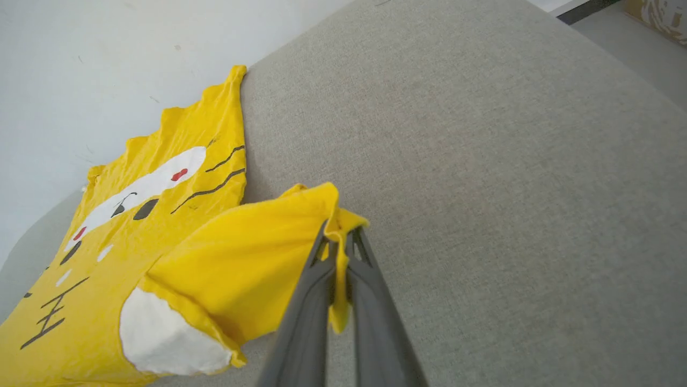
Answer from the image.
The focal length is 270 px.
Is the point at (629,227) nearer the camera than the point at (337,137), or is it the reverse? point at (629,227)
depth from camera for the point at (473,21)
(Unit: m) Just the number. 0.260
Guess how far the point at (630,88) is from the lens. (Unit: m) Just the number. 0.175
